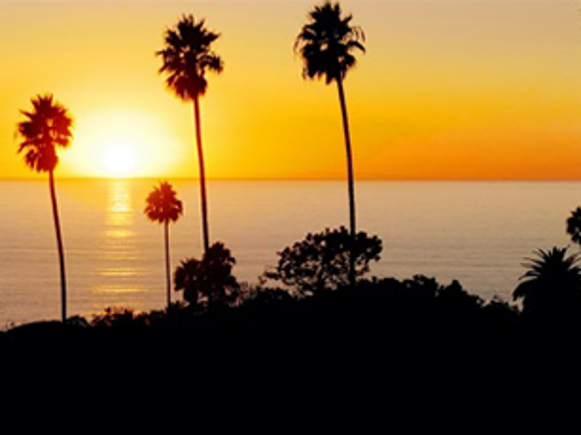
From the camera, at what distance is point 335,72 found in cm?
6751

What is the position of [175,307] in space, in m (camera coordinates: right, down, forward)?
(-6.64, 5.19, 67.93)

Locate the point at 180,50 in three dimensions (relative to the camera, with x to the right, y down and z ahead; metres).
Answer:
(-6.42, -9.83, 69.09)

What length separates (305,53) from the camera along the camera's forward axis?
67.4m

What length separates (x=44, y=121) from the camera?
75.0 metres

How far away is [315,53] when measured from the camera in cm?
6725

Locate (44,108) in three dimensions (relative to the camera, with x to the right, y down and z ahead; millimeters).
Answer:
(-15751, -6999, 74778)

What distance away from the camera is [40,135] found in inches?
2960

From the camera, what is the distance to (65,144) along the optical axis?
7566 cm

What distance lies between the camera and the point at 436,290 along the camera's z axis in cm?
5325

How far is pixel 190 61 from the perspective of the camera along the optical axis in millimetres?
69088

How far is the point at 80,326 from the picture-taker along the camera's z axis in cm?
5139
